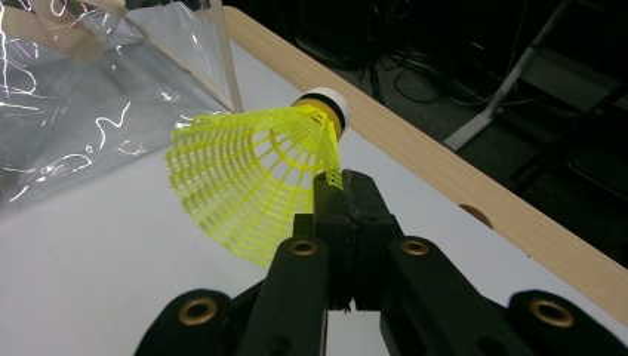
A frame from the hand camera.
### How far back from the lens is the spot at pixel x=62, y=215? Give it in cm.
26.0cm.

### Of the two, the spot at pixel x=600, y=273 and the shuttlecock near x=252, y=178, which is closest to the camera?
The shuttlecock near x=252, y=178.

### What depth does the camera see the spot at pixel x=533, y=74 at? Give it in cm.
131.7cm.

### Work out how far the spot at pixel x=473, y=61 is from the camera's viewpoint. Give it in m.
1.807m.

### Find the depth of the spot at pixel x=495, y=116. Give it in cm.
154.8cm.

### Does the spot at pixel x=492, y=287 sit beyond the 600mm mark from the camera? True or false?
False.

